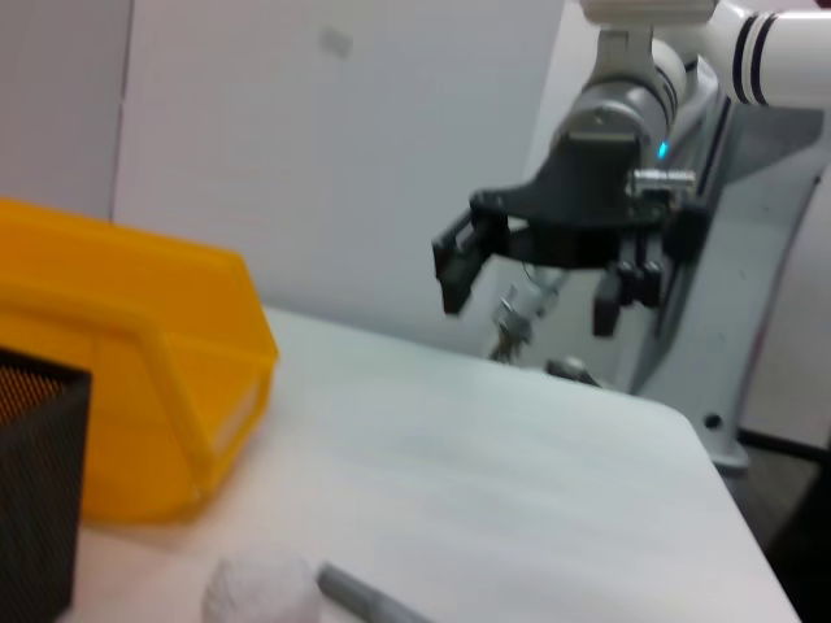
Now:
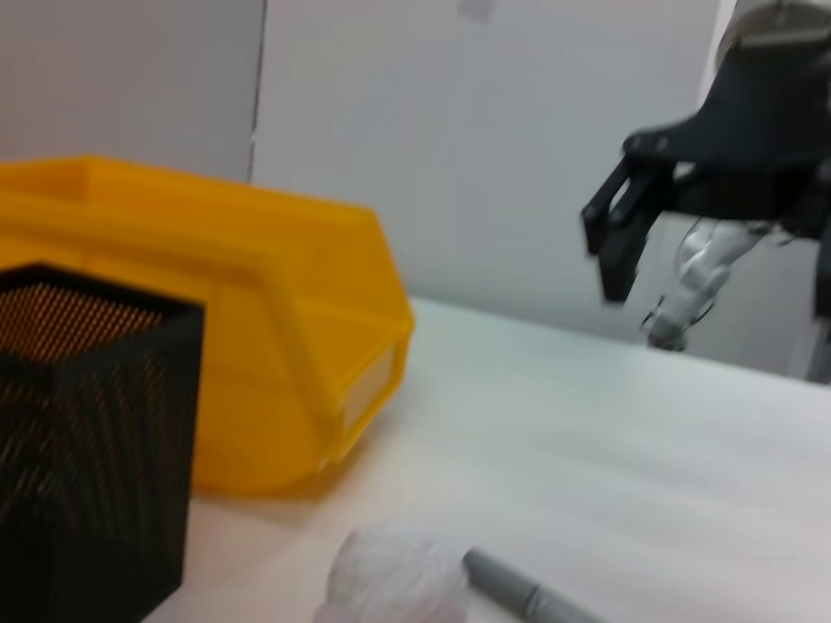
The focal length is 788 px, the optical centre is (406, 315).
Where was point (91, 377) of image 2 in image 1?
[5, 451]
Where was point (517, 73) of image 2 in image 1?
[376, 108]
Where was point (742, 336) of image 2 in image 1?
[583, 326]
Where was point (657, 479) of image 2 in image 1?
[484, 488]
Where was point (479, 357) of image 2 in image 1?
[339, 374]
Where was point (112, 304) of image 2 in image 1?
[9, 370]
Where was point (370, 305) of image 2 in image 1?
[239, 340]
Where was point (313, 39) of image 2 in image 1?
[182, 62]
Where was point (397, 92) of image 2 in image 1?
[264, 118]
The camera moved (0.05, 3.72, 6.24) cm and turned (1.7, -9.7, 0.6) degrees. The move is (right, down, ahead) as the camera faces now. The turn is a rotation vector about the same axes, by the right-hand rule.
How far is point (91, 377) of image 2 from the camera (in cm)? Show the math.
In image 1: (5, 451)
Lens distortion: small
With the camera's turn undone = (5, 451) rotated by (-1.7, 9.7, -0.6) degrees = (161, 469)
Shift in y = 469 - 377 = 92 px
Pixels from centre = 469 - 315 = 154 px
Depth = (focal length · move down - pixels from centre · move ahead) / shift = (788 · 3.72 - 154 · 6.24) / 92 = (2931.36 - 960.96) / 92 = 1970.4 / 92 = 21.4 cm
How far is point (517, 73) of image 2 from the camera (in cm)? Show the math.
In image 1: (376, 108)
Lens distortion: small
With the camera's turn undone = (376, 108) rotated by (-1.7, 9.7, -0.6) degrees = (508, 131)
Shift in y = 131 - 73 = 58 px
Pixels from centre = 131 - 315 = -184 px
Depth = (focal length · move down - pixels from centre · move ahead) / shift = (788 · 3.72 - (-184) · 6.24) / 58 = (2931.36 - (-1148.16)) / 58 = 4079.52 / 58 = 70.3 cm
